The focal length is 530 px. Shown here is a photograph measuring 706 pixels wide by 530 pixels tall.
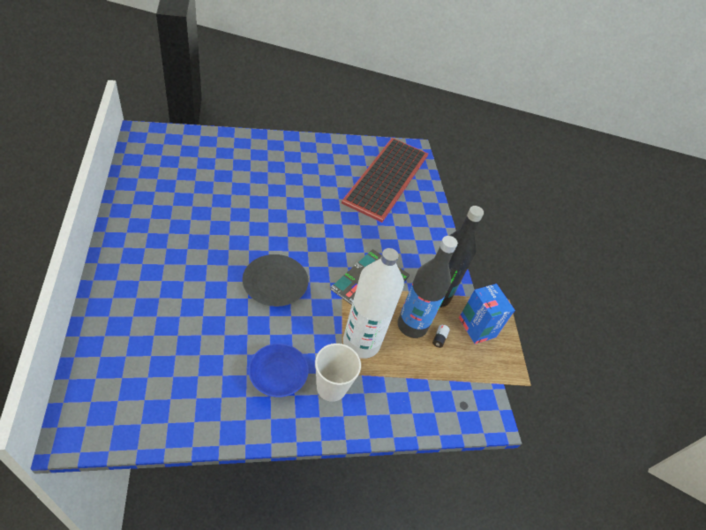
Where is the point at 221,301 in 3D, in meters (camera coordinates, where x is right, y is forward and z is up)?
(-0.306, 1.232, -0.085)

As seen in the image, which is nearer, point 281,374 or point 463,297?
point 281,374

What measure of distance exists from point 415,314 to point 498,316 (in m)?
0.19

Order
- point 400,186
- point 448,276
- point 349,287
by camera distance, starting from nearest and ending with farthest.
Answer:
point 448,276, point 349,287, point 400,186

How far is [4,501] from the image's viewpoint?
164.5 cm

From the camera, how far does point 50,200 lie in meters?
2.43

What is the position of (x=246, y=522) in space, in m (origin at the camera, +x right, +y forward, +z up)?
(-0.343, 1.715, -0.831)

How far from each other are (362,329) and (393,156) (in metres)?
0.72

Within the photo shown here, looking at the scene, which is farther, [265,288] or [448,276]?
[265,288]

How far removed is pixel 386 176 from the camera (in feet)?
5.19

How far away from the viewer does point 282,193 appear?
4.894ft

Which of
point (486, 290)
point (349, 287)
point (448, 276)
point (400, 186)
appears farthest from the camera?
point (400, 186)

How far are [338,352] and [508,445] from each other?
1.361 ft

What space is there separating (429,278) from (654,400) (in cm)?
170.6

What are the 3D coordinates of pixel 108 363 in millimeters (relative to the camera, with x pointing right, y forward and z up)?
(-503, 1094, -203)

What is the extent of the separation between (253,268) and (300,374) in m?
0.30

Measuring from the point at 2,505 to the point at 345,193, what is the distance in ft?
4.67

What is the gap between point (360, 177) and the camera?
156.3cm

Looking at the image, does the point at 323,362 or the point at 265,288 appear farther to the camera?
the point at 265,288

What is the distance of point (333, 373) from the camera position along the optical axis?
3.778 ft

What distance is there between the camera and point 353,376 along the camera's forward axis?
109.1 centimetres

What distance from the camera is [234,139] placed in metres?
1.60

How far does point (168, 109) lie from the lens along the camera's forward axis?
2.67 m
